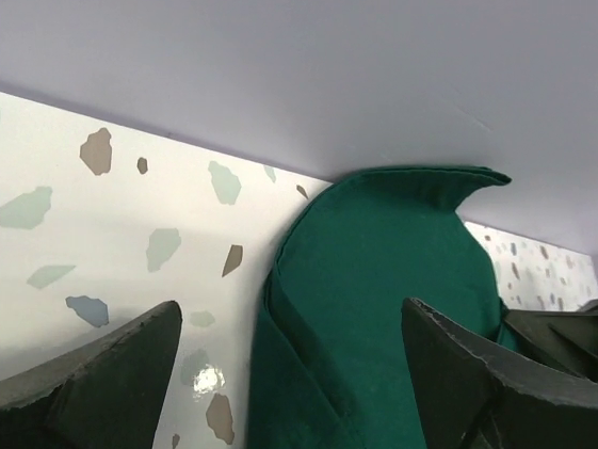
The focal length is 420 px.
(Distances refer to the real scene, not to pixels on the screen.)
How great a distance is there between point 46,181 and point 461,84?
0.174 meters

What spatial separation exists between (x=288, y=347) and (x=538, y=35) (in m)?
0.161

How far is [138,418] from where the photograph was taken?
111 millimetres

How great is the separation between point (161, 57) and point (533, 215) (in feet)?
1.221

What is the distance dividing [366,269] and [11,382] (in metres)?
0.194

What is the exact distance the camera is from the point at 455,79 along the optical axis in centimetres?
18.2

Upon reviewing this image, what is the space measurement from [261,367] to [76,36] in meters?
0.142

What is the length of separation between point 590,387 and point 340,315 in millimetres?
156

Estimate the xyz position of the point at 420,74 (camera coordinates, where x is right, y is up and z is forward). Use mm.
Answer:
(51, 63, 175)

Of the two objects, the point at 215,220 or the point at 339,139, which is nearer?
the point at 215,220

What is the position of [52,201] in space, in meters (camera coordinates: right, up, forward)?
(-0.089, 0.008, 0.152)

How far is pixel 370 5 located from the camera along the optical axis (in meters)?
0.138

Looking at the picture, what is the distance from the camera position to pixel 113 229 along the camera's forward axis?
6.43 inches

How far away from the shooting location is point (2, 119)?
5.90 inches

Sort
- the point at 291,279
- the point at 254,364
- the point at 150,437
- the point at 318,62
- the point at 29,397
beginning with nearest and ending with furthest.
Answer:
the point at 29,397 → the point at 150,437 → the point at 318,62 → the point at 254,364 → the point at 291,279

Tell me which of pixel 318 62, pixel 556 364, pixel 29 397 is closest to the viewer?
pixel 29 397

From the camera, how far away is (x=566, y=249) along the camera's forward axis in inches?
22.21

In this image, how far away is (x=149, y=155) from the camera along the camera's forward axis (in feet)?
0.601

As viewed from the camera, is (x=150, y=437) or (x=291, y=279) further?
(x=291, y=279)

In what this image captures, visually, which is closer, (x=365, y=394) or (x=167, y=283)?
(x=167, y=283)

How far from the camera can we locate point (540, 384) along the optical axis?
74mm

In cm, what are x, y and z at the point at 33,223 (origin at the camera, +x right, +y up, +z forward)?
(-9.2, 0.0, 14.6)

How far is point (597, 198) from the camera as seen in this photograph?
1.192ft
